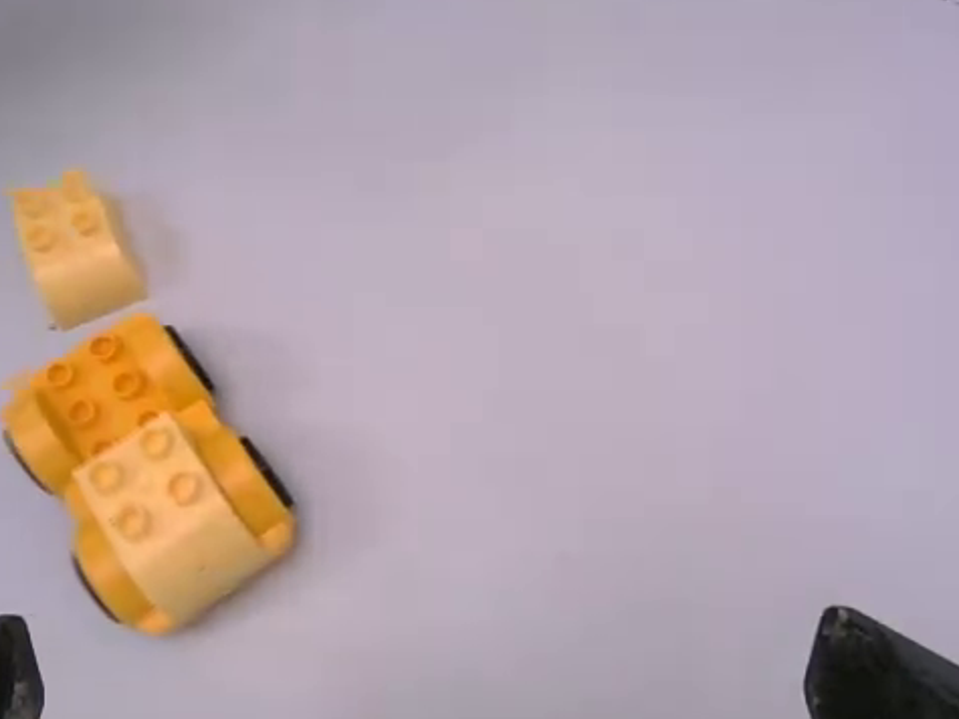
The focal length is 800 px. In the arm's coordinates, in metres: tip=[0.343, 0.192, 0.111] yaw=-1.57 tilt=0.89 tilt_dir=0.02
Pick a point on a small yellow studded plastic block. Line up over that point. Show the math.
Small yellow studded plastic block: pixel (87, 277)
Going straight down, the gripper lands at: (438, 704)
Gap right in the image ≈ -0.120 m
Gap up in the image ≈ 0.135 m
Image right, in the arm's axes = (cos(yaw), sin(yaw)) = (cos(-1.57), sin(-1.57)) = (0.001, -1.000)
Image up, in the arm's axes = (-sin(yaw), cos(yaw)) = (1.000, 0.001)
Move = gap right × image right + gap up × image up = -0.120 × (0.001, -1.000) + 0.135 × (1.000, 0.001) = (0.135, 0.120) m
Target = tip + move = (0.343, 0.192) + (0.135, 0.120) = (0.478, 0.312) m
Length of the move = √(0.135² + 0.120²) = 0.181 m
Lined up before the move (within 0.02 m)? 0.181 ≥ 0.02, so no
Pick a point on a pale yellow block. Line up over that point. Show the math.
Pale yellow block: pixel (182, 544)
Going straight down, the gripper lands at: (438, 704)
Gap right in the image ≈ -0.069 m
Gap up in the image ≈ 0.039 m
Image right, in the arm's axes = (cos(yaw), sin(yaw)) = (cos(-1.57), sin(-1.57)) = (0.001, -1.000)
Image up, in the arm's axes = (-sin(yaw), cos(yaw)) = (1.000, 0.001)
Move = gap right × image right + gap up × image up = -0.069 × (0.001, -1.000) + 0.039 × (1.000, 0.001) = (0.039, 0.069) m
Target = tip + move = (0.343, 0.192) + (0.039, 0.069) = (0.382, 0.261) m
Length of the move = √(0.039² + 0.069²) = 0.079 m
Lined up before the move (within 0.02 m)? 0.079 ≥ 0.02, so no
